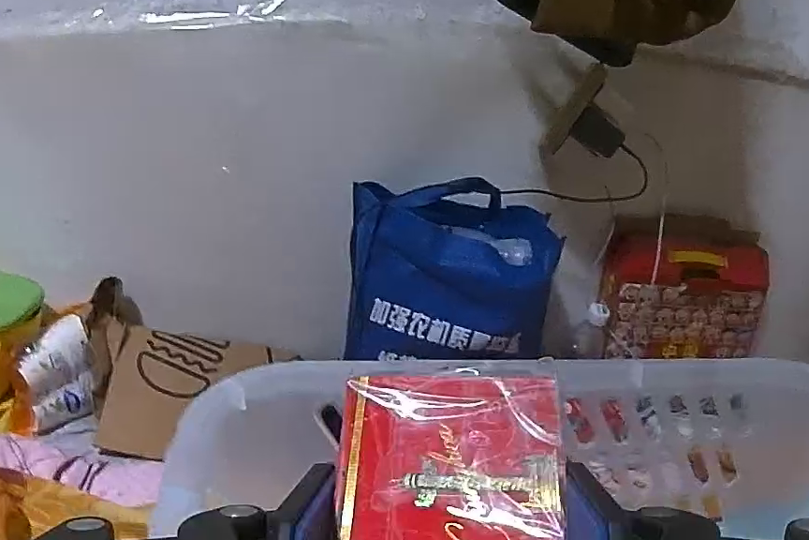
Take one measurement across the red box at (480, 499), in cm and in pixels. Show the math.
Real span ≈ 4.4 cm
Edges: (335, 495), (561, 502)
Span in the image = √((561 − 335)² + (502 − 495)²) = 226 px
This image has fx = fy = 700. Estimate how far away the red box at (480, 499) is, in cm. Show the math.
Distance = focal length × real span / span in the image = 700 × 4.4 / 226 = 13.6 cm
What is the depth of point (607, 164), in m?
0.933
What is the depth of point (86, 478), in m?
0.723
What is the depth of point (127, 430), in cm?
86.2
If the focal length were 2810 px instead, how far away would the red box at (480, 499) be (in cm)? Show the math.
Distance = focal length × real span / span in the image = 2810 × 4.4 / 226 = 54.7 cm
